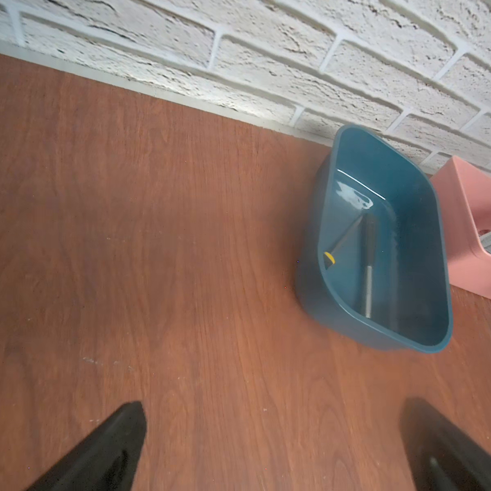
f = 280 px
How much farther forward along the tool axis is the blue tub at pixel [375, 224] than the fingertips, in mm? Roughly 287 millimeters.
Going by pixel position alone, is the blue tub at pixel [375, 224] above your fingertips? Yes.
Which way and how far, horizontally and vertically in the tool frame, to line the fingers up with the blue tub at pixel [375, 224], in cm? You'd move 13.5 centimeters to the right and 5.5 centimeters down.
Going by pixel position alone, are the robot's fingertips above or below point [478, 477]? The robot's fingertips appear above point [478, 477] in the picture.
